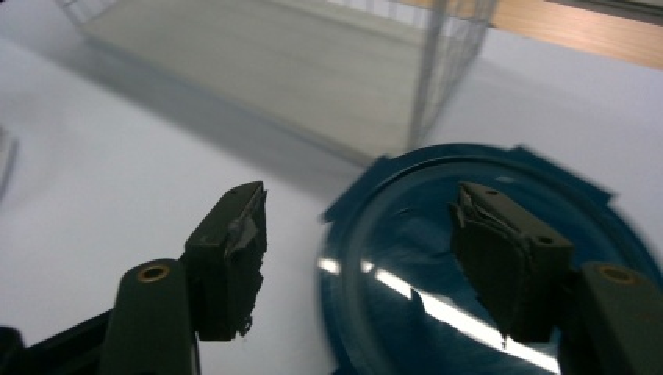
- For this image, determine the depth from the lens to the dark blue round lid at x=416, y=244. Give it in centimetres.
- About 16.1 centimetres.
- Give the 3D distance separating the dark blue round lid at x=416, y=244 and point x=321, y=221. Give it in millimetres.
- Roughly 97 millimetres.
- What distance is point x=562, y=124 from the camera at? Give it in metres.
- Its depth is about 0.266 metres.
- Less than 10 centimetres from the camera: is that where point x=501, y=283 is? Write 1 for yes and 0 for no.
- 1
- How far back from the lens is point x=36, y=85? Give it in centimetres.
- Estimated at 35.1 centimetres.
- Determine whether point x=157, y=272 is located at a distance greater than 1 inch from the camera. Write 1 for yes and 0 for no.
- 1
